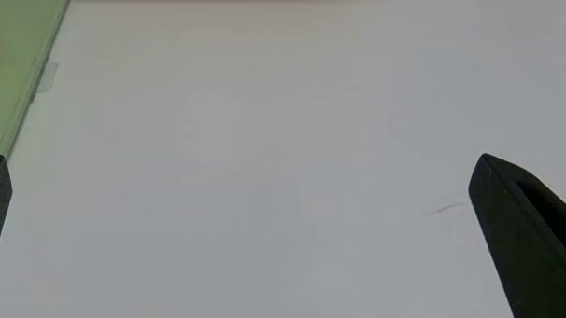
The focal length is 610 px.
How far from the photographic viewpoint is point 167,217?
0.259 metres

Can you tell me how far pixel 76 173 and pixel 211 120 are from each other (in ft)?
0.256

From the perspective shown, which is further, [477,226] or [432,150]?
[432,150]

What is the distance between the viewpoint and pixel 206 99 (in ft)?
1.094

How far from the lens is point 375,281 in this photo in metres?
0.245

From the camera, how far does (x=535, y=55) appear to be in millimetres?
406

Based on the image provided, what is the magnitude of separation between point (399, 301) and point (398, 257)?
2.3 cm

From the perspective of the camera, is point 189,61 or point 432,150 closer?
point 432,150

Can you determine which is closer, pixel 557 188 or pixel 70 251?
pixel 70 251

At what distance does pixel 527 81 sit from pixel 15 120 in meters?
0.289

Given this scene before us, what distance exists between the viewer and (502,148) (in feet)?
1.067

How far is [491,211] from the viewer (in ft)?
0.388

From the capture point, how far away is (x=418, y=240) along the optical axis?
266mm

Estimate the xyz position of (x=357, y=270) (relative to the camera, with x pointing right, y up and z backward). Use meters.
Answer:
(0.029, -0.045, -0.248)

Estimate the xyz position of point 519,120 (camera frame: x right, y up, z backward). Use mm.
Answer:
(123, 19, -347)

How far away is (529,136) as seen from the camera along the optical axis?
33.5 centimetres

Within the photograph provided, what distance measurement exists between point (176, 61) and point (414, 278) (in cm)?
19.4

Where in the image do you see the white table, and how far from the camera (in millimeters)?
[256, 282], 237 millimeters
